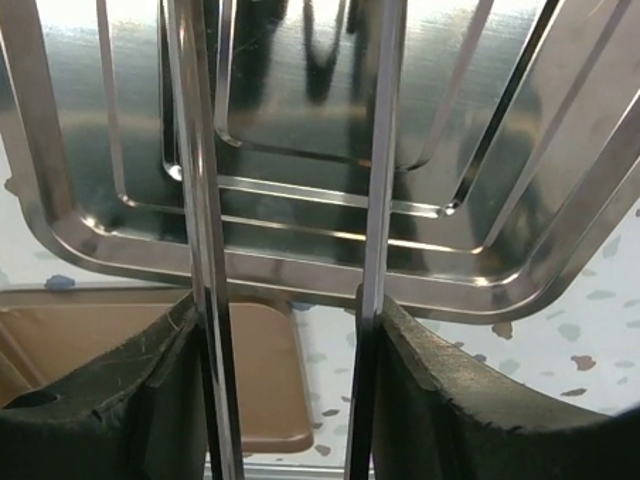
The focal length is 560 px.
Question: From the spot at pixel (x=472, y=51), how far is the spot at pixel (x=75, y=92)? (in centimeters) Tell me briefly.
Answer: Straight line: 15.1 centimetres.

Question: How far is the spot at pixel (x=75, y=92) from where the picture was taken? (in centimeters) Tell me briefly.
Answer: Roughly 21.3 centimetres from the viewpoint.

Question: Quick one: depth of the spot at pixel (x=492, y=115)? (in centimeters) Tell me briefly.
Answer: Roughly 21.7 centimetres.

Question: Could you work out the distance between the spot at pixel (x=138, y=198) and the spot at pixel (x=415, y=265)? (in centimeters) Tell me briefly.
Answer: Around 13.8 centimetres.

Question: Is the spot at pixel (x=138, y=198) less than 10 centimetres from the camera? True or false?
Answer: false

